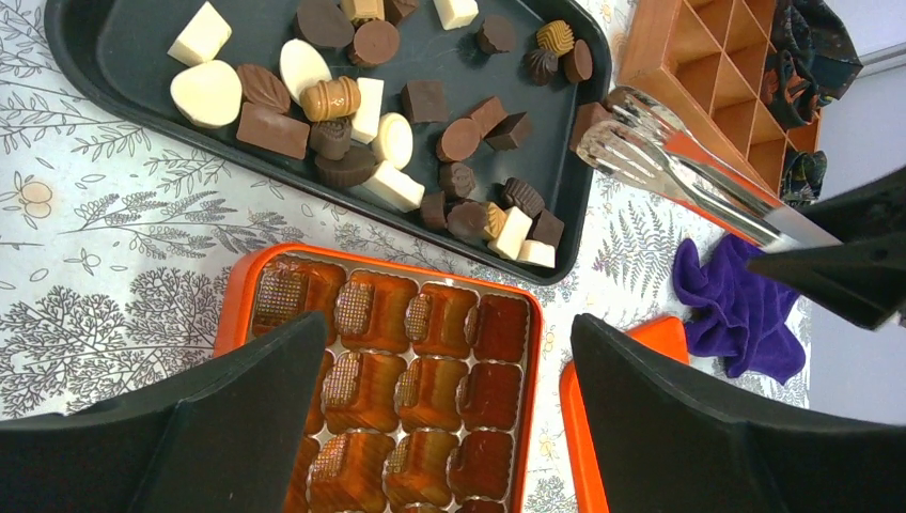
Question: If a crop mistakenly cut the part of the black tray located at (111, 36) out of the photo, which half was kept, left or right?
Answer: right

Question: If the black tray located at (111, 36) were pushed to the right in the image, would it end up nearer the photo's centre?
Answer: yes

